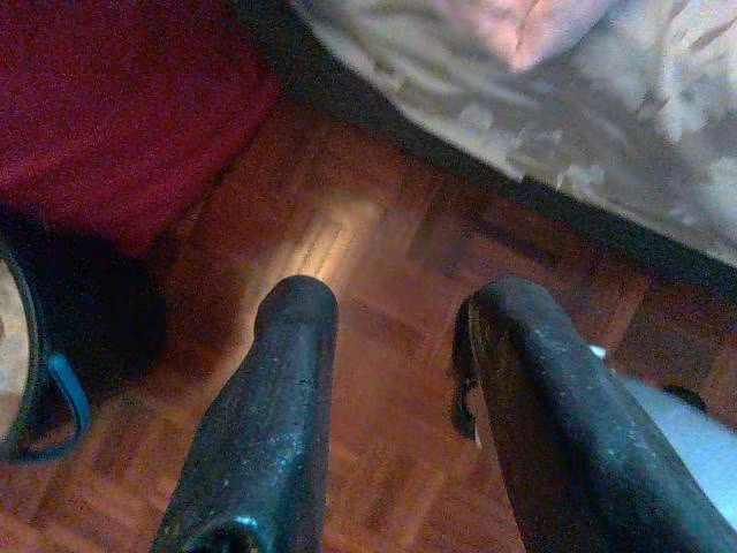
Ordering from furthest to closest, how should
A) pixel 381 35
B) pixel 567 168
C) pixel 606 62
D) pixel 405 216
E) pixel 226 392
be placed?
pixel 405 216, pixel 567 168, pixel 381 35, pixel 606 62, pixel 226 392

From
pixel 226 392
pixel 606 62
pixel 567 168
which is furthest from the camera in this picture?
pixel 567 168

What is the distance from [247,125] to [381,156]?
195 mm

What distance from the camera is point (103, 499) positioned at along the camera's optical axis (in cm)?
70.4

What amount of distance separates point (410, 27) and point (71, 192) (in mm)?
383

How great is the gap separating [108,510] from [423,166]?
711 millimetres

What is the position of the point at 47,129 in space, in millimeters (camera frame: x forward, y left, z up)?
(405, 291, 132)

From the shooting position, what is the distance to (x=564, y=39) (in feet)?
0.796

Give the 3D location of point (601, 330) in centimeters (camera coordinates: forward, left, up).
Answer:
(64.1, -31.8, -7.4)

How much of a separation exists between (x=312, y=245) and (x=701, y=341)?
0.562m

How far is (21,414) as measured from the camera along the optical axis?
389mm

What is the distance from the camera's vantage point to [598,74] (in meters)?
0.287

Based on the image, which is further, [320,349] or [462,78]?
[462,78]

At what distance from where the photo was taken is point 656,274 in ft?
2.082

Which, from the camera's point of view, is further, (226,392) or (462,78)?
(462,78)

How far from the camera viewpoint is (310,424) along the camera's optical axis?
0.061 metres

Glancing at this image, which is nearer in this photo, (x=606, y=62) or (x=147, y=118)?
(x=606, y=62)

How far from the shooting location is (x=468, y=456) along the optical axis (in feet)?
2.167

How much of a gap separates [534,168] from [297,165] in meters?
0.366

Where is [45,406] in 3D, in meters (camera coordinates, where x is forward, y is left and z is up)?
(0.416, 0.301, -0.118)

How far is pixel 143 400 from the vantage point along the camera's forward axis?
70.1 cm

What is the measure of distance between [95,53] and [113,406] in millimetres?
522

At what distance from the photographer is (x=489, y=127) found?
1.351 feet
